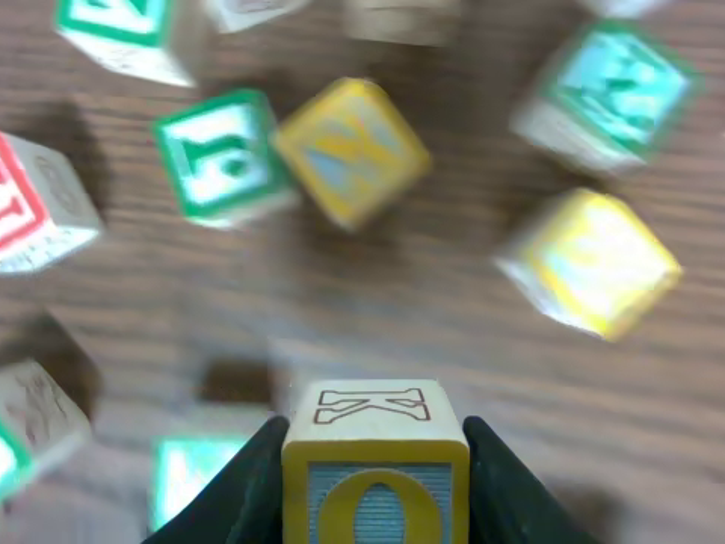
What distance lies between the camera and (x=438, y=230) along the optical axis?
16.7 cm

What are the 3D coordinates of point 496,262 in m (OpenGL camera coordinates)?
(0.046, 0.003, -0.168)

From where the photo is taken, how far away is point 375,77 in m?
0.165

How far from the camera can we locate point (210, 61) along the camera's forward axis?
0.164m

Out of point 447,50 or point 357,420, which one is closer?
point 357,420

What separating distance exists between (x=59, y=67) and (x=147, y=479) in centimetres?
14.2

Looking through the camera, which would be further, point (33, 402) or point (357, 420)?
point (33, 402)

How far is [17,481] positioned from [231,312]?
0.248 ft

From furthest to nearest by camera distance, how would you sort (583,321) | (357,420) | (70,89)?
(70,89) > (583,321) > (357,420)

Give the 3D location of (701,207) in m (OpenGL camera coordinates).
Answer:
(0.118, 0.022, -0.168)

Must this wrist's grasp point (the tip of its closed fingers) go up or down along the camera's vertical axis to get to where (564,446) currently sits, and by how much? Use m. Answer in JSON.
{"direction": "down", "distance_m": 0.027}

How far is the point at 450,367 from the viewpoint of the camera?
0.168 m

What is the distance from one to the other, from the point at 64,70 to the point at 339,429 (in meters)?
0.156

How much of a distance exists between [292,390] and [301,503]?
91 millimetres

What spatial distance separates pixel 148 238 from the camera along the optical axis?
16.5cm

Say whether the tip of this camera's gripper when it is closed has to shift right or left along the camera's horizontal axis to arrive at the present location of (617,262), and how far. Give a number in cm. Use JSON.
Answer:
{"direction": "right", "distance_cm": 7.2}

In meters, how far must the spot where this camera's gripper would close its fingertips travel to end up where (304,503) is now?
0.020

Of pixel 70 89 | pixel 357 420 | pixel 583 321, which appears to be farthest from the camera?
pixel 70 89

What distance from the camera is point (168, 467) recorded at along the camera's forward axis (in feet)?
0.449

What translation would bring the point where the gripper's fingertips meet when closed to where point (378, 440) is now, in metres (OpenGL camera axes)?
(0.002, 0.007, 0.017)

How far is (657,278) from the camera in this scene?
0.138 metres

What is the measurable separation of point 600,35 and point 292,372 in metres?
0.139

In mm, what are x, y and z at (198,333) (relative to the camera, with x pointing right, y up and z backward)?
(-55, -21, -166)

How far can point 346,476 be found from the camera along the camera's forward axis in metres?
0.078

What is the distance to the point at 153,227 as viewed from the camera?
0.165 m

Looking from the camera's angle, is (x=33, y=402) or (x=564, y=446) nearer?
(x=33, y=402)

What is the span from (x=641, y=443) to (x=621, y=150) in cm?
10.3
